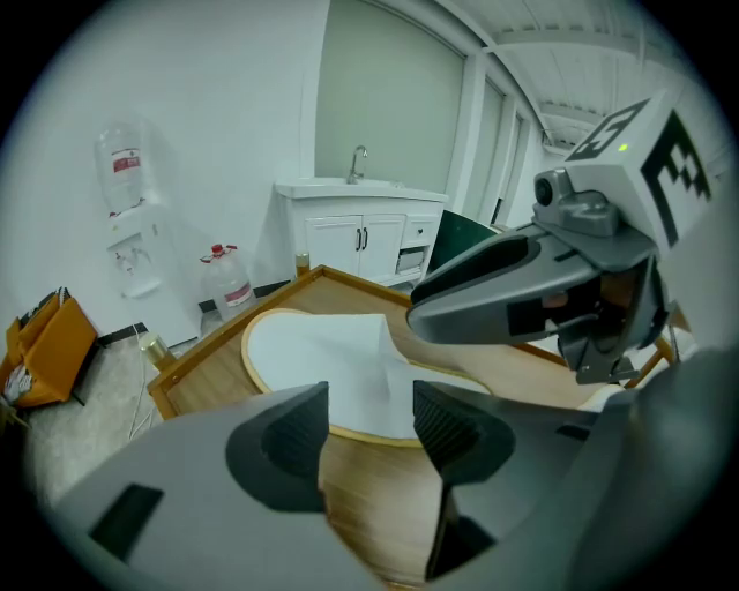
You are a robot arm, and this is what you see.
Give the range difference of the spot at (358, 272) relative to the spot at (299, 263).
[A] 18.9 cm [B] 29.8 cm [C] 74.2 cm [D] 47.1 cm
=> C
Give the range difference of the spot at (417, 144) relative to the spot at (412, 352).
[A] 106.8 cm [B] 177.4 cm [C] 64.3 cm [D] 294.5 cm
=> A
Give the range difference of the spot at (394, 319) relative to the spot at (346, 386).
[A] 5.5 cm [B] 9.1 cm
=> B
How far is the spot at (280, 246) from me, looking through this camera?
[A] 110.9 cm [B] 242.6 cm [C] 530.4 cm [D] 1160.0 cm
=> A
